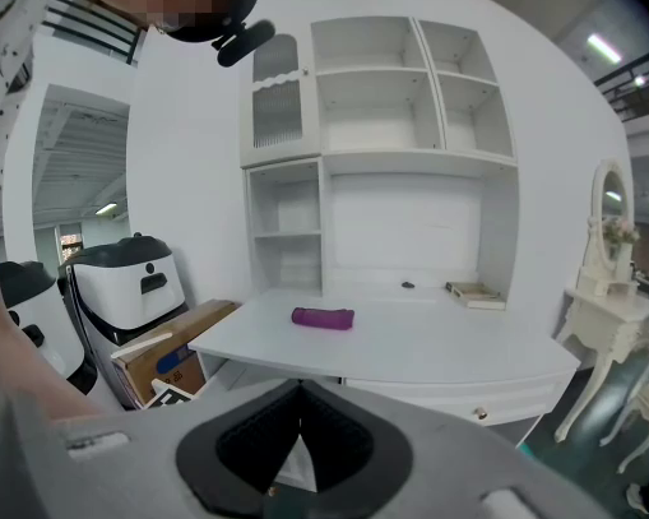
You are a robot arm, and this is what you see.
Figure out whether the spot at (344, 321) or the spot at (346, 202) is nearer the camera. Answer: The spot at (344, 321)
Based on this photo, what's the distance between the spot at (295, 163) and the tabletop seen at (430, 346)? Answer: 652 mm
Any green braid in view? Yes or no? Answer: No
